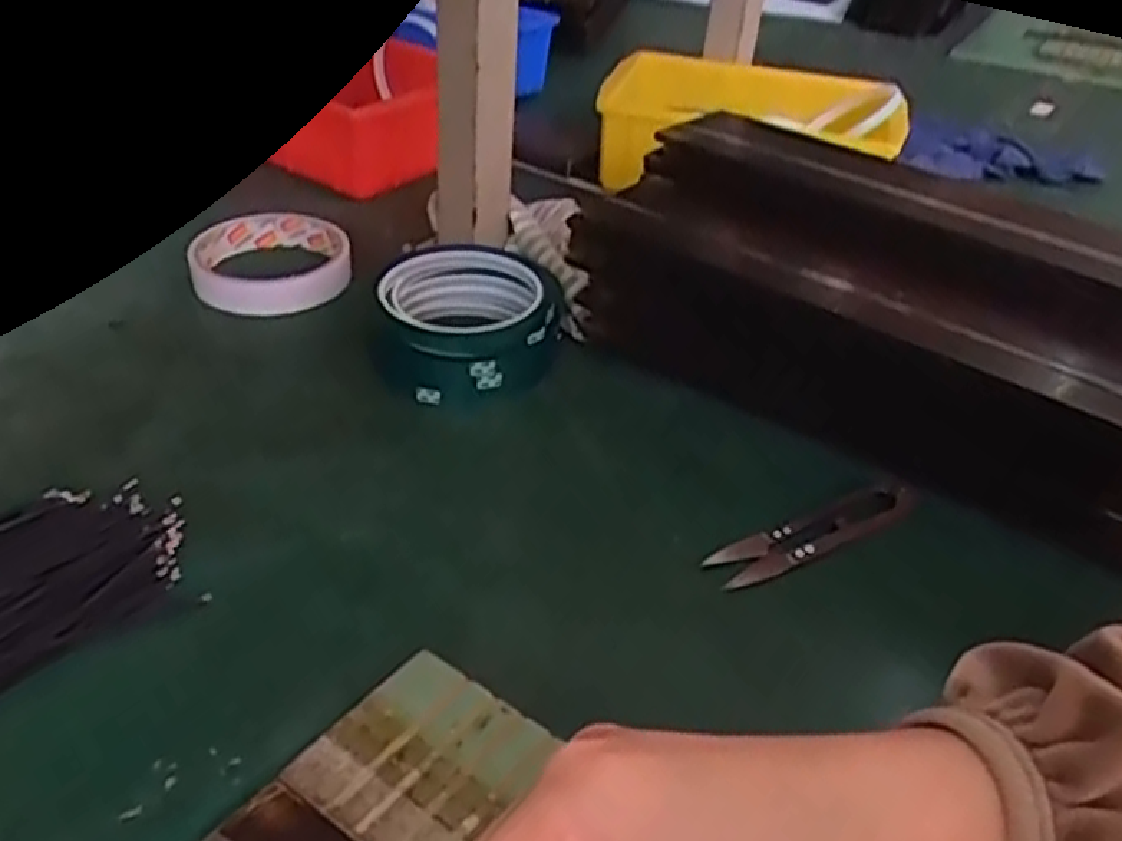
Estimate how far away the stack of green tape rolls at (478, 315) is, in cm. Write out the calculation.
Endpoints: (375, 328), (559, 328)
Actual size ≈ 9.3 cm
Apparent size = 559 − 375 = 184 px
Focal length ≈ 970 px
Depth = focal length × actual size / apparent size = 970 × 9.3 / 184 = 49.0 cm
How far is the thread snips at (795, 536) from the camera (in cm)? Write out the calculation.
Endpoints: (704, 568), (903, 483)
Actual size ≈ 9.0 cm
Apparent size = √((903 − 704)² + (568 − 483)²) = 216 px
Depth = focal length × actual size / apparent size = 970 × 9.0 / 216 = 40.4 cm
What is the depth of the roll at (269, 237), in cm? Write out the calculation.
Endpoints: (187, 263), (351, 263)
Actual size ≈ 9.4 cm
Apparent size = 351 − 187 = 164 px
Depth = focal length × actual size / apparent size = 970 × 9.4 / 164 = 55.6 cm
